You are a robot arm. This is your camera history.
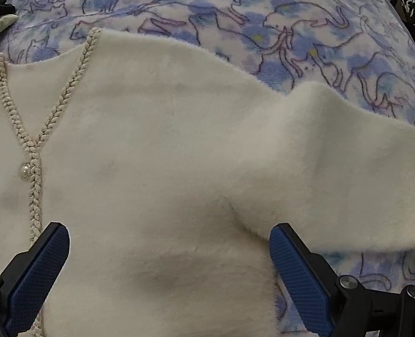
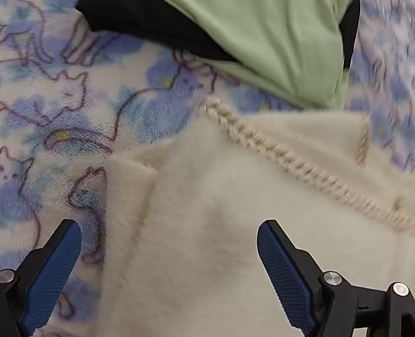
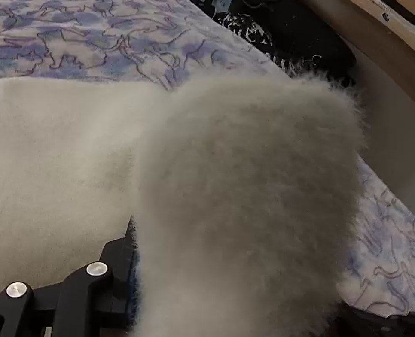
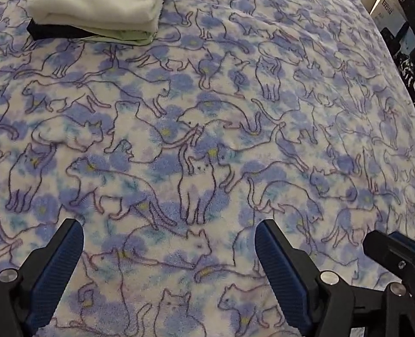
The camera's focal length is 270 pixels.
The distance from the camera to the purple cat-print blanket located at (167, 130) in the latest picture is 40 centimeters.
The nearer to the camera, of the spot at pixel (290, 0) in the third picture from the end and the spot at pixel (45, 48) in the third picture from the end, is the spot at pixel (45, 48) in the third picture from the end.
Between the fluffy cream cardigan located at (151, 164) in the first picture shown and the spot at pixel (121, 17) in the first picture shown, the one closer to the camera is the fluffy cream cardigan located at (151, 164) in the first picture shown.
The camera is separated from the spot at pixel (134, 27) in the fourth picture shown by 43 centimeters.
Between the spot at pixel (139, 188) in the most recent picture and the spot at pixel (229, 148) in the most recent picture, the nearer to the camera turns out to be the spot at pixel (139, 188) in the most recent picture.
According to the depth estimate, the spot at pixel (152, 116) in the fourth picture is 40 centimeters from the camera.
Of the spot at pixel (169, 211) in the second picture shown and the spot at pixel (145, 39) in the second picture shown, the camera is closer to the spot at pixel (169, 211) in the second picture shown.
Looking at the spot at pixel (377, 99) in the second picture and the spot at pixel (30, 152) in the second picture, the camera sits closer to the spot at pixel (30, 152) in the second picture.
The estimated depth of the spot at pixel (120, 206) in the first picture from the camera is 24 centimeters.
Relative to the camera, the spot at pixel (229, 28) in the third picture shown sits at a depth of 86 centimeters.
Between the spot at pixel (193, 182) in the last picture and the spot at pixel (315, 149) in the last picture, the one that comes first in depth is the spot at pixel (193, 182) in the last picture.
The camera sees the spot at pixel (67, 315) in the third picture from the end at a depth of 16 centimeters.
